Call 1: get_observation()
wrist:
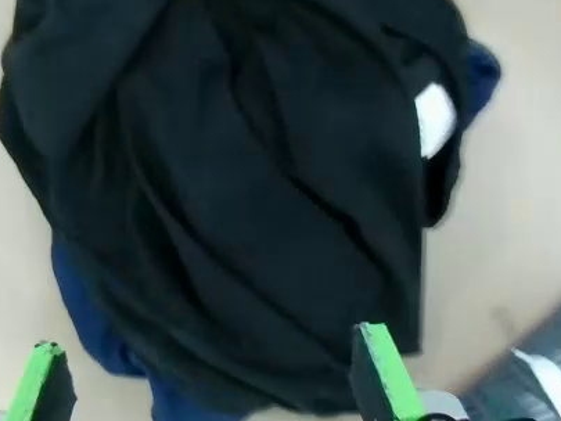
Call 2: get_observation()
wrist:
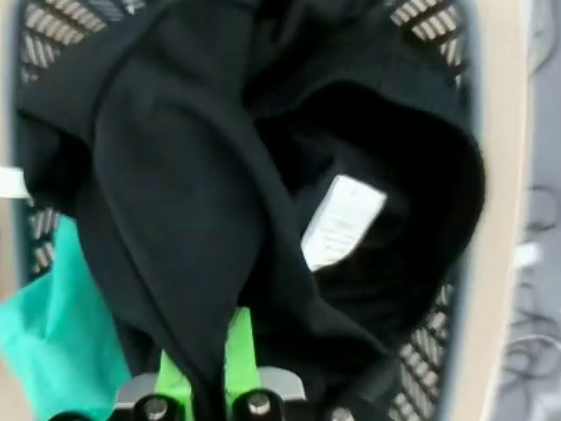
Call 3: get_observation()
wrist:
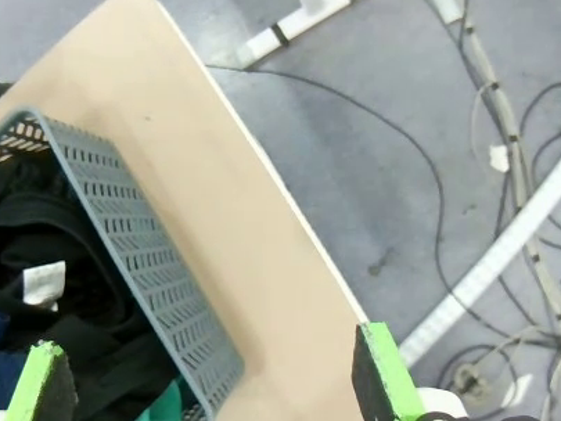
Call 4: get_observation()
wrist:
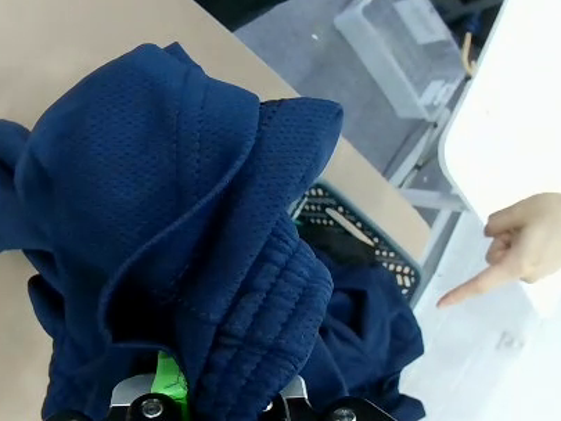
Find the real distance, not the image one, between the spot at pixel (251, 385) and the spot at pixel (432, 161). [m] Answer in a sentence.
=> I'd say 2.11 m.
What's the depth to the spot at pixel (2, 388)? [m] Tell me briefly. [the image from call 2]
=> About 0.35 m.
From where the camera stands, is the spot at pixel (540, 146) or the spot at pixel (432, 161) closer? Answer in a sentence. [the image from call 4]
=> It's the spot at pixel (540, 146).
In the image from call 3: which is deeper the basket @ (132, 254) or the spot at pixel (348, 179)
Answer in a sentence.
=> The spot at pixel (348, 179) is farther.
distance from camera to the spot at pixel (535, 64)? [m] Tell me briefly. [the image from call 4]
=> 0.96 m, roughly.
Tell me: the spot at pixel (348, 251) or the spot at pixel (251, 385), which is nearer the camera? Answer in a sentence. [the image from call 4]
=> The spot at pixel (251, 385) is closest.
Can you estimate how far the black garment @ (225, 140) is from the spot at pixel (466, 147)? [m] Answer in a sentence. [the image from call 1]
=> It's about 0.18 m.
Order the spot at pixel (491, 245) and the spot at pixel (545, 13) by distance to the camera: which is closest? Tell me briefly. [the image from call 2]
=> The spot at pixel (491, 245), by the look of it.
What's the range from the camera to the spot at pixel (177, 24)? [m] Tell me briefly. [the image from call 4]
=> About 0.54 m from the camera.
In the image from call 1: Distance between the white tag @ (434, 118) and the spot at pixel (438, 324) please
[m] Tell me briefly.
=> Roughly 0.16 m in a straight line.
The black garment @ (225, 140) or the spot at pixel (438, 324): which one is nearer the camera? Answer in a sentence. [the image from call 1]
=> It's the black garment @ (225, 140).
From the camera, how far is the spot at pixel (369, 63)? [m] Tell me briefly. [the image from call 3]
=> 1.30 m from the camera.
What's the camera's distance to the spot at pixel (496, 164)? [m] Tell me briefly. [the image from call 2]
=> 0.36 m or so.
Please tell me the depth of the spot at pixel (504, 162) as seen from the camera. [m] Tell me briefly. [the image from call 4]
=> Looks like 0.91 m.
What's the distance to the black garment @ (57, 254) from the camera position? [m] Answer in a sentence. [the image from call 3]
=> The depth is 0.35 m.
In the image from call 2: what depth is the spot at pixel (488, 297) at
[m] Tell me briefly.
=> Somewhere near 0.38 m.
